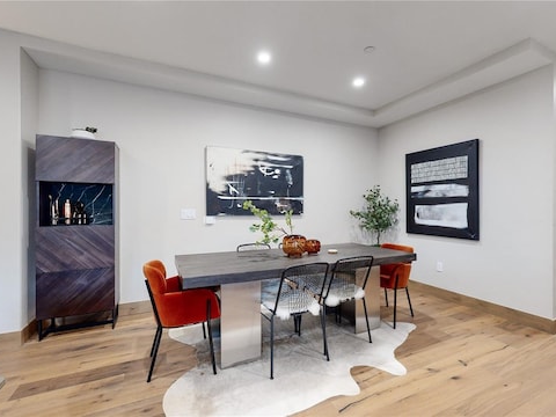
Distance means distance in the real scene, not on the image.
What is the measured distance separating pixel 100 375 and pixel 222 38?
9.75 feet

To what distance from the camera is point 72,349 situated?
273 cm

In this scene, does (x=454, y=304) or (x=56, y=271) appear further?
(x=454, y=304)

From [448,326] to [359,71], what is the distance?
117 inches

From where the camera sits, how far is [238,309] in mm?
2378

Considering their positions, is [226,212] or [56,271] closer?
[56,271]

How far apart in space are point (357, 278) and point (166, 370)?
1.81m

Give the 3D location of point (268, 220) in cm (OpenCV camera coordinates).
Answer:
(-8, 12, 282)

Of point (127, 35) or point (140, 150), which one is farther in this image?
point (140, 150)

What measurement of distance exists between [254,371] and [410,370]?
47.7 inches

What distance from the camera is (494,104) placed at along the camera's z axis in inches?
128

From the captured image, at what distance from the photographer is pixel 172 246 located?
3.74 meters

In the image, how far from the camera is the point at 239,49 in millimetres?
2896

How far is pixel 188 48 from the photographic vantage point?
115 inches

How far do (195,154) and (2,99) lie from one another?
1.76 meters

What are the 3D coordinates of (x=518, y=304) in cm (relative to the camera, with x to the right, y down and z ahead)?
(262, 104, 300)

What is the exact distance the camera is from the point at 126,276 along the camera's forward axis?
11.7ft

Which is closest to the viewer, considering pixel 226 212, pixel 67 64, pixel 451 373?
pixel 451 373

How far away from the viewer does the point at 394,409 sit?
1775mm

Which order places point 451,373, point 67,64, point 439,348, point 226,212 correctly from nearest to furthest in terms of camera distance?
point 451,373 → point 439,348 → point 67,64 → point 226,212

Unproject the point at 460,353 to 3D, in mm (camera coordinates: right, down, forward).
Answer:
(1576, 1252, 2409)

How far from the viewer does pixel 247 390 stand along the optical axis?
204 cm

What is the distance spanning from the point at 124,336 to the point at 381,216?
381 cm
